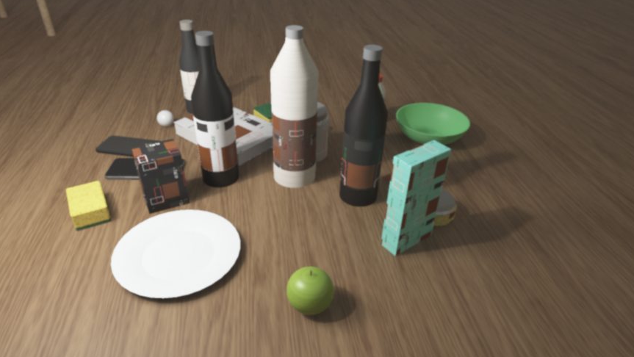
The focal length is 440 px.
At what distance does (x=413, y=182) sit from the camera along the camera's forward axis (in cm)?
68.0

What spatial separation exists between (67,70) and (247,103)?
62.5cm

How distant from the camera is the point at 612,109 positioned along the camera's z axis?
1.26 m

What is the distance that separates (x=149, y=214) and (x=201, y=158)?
0.476ft

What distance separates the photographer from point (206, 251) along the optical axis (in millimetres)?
748

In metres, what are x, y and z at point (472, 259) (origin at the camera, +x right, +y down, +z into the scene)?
(0.265, 0.138, 0.757)

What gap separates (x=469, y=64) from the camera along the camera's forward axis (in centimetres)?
153.8

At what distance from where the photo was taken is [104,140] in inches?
40.59

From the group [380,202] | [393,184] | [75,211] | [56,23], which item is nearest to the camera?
[393,184]

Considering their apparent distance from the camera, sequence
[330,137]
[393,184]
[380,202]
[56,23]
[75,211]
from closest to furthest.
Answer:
1. [393,184]
2. [75,211]
3. [380,202]
4. [330,137]
5. [56,23]

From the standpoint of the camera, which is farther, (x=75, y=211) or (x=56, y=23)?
(x=56, y=23)

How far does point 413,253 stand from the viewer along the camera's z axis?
766mm

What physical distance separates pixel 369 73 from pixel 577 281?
47.7 cm

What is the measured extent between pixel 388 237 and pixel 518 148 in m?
0.51

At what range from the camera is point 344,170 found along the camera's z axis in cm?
84.3

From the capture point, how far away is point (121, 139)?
1.04 m

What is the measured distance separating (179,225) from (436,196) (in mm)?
453

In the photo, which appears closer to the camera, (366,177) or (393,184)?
(393,184)

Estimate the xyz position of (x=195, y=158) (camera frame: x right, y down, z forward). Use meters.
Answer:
(-0.272, -0.045, 0.995)

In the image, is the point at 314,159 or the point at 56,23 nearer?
the point at 314,159

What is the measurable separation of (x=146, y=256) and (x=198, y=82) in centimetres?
31.7

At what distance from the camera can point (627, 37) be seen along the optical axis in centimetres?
184.4

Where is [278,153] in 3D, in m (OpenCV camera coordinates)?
(-0.075, -0.050, 0.879)
